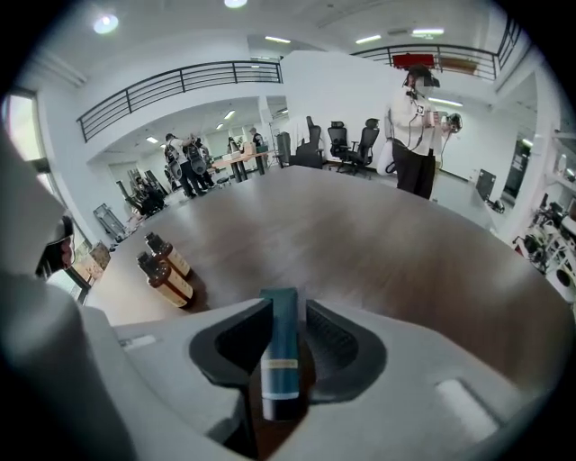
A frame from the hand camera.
**Question:** Need depth of pixel <331, 198> from the camera. (in m) Reply in plain English.
**Answer:** Roughly 0.283 m.

**Question:** Give a pixel on any bottles, and its distance along the optical axis in m.
**Answer:** <169, 283>, 0.115 m

**Question:** Work out how far pixel <404, 270> is from the camera's viewpoint. (in m) Reply in plain English.
**Answer:** 0.127 m from the camera.

